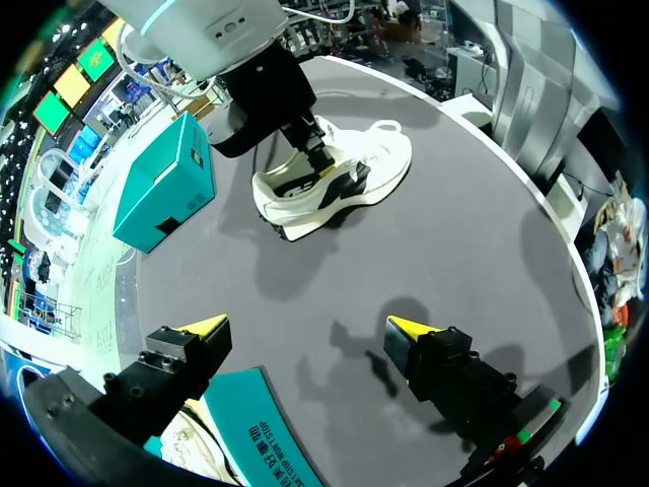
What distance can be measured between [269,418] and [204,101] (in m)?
3.159

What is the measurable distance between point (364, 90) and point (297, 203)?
480 millimetres

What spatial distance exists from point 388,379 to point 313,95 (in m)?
0.357

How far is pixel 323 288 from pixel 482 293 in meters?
0.251

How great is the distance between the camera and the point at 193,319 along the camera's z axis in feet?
1.206

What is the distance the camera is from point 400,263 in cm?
30.5

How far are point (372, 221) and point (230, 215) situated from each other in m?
0.298

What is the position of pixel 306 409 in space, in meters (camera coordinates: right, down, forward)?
(-0.014, 0.253, 0.251)

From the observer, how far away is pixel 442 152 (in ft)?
1.174

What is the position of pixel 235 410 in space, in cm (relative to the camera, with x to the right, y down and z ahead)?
(-12.9, 27.1, 24.7)

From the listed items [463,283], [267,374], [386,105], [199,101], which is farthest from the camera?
[199,101]

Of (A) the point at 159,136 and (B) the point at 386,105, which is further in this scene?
(A) the point at 159,136

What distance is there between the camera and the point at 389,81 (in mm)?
511

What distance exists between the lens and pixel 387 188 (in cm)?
34.0

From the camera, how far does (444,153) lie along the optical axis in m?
0.356

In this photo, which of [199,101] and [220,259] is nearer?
[220,259]

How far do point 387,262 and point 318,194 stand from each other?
0.471 ft

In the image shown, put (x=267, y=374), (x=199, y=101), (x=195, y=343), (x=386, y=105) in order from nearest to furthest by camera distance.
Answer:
1. (x=195, y=343)
2. (x=267, y=374)
3. (x=386, y=105)
4. (x=199, y=101)

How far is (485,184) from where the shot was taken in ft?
1.004

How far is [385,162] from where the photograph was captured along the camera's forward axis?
1.034 ft

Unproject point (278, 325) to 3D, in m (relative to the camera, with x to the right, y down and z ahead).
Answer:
(-0.060, 0.132, 0.319)

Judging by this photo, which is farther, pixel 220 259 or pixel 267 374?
pixel 220 259

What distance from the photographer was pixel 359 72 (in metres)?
0.578
